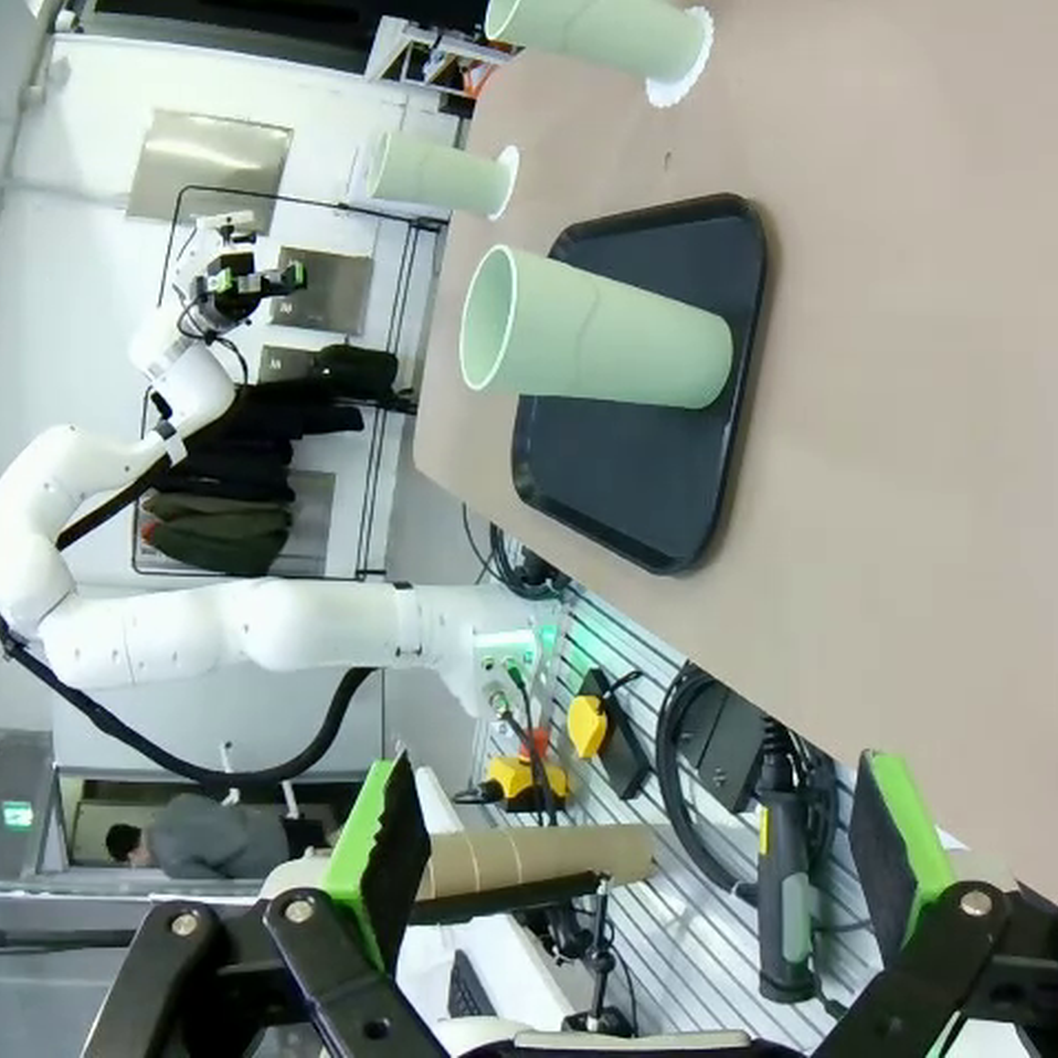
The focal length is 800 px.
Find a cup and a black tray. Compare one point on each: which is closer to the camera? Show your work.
Cup: at (553, 328), depth: about 43.1 cm
Black tray: at (630, 473), depth: about 61.1 cm
Depths: 43.1 < 61.1
Closer: cup
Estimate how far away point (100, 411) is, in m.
3.518
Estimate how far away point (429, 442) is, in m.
1.081
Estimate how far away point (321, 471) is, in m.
4.175
